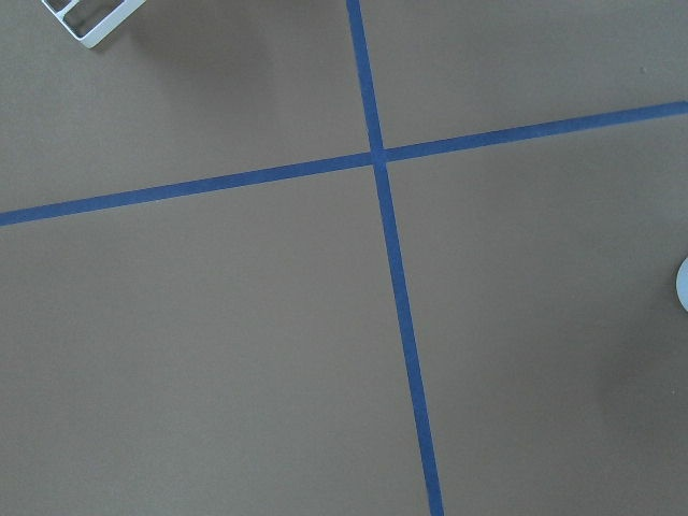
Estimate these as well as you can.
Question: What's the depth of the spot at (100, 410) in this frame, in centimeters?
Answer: The spot at (100, 410) sits about 37.8 cm away.

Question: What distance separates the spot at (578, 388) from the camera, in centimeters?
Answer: It's 37.1 cm away.

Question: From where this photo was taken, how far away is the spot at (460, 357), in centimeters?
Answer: The spot at (460, 357) sits about 37.3 cm away.

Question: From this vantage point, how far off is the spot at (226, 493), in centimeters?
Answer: Somewhere near 37.5 cm.

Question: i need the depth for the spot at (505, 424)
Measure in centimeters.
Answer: It's 37.1 cm away.

